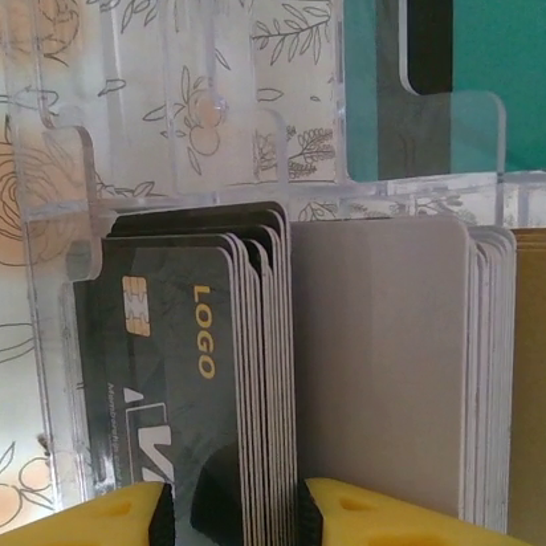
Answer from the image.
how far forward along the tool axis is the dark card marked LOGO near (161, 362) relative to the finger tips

0.5 cm

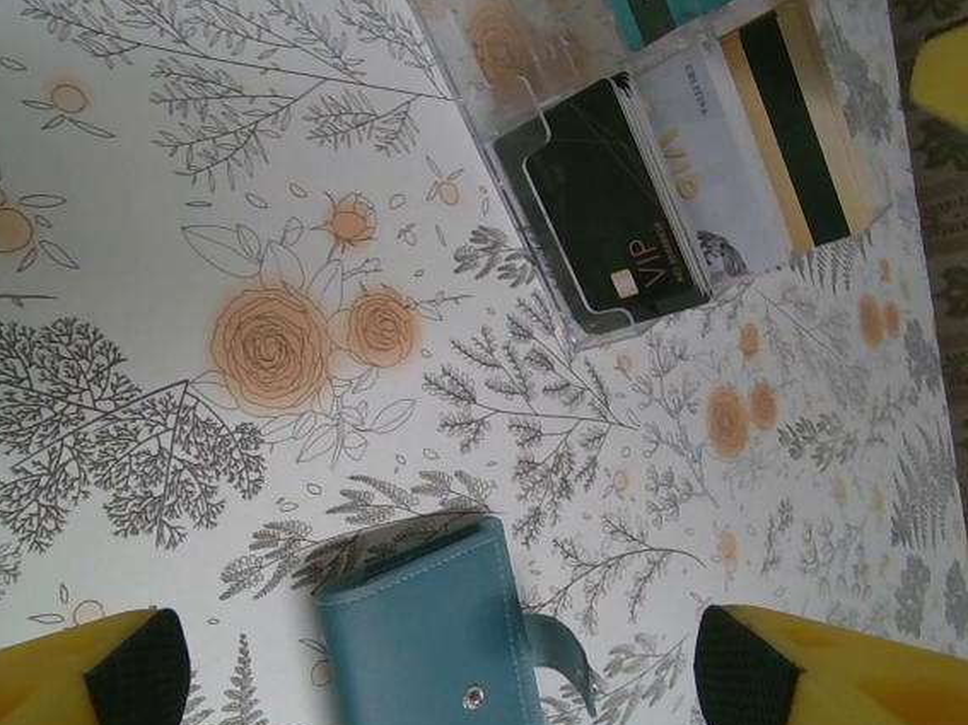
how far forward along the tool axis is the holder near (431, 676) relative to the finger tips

8.5 cm

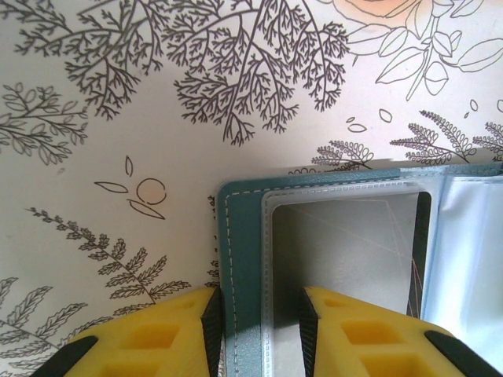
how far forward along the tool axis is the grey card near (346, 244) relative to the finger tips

1.2 cm

